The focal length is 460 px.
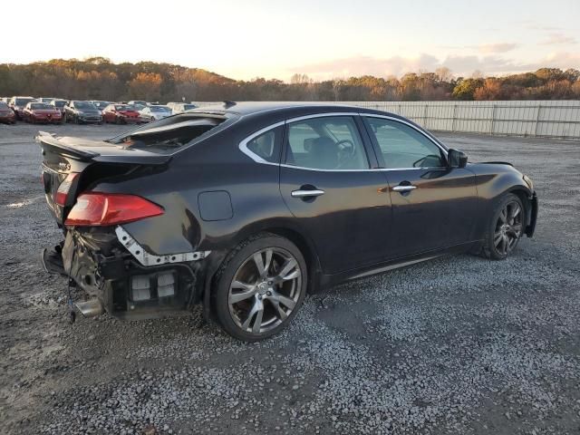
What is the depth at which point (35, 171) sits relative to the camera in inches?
428

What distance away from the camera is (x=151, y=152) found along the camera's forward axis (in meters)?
3.03

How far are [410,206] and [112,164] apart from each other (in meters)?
2.44

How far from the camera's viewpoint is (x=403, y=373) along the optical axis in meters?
2.91

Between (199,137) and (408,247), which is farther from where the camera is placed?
(408,247)

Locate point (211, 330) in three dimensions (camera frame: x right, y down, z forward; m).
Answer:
(-0.58, 0.84, 3.39)

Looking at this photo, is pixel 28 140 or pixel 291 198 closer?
pixel 291 198

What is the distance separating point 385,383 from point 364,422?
394 mm

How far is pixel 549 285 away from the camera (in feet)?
14.4

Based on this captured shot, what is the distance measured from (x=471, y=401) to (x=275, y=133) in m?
2.16

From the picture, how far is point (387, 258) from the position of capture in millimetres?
3904

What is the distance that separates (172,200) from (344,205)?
134 centimetres

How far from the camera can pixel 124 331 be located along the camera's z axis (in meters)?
3.35

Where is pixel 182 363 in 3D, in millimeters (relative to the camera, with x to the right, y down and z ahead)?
(-701, 955, 2971)

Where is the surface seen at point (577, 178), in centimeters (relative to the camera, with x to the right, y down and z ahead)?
(713, -98, 1127)

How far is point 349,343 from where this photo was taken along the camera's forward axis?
3.27 metres

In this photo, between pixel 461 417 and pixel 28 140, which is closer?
pixel 461 417

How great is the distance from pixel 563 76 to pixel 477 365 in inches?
2812

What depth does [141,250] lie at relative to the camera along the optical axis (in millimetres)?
2691

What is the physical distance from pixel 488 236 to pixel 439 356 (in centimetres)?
216

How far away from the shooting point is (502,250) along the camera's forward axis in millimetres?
5043

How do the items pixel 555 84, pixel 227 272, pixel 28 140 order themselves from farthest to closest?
pixel 555 84 > pixel 28 140 > pixel 227 272

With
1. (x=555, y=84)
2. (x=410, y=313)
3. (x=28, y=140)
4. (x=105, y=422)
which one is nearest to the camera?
(x=105, y=422)
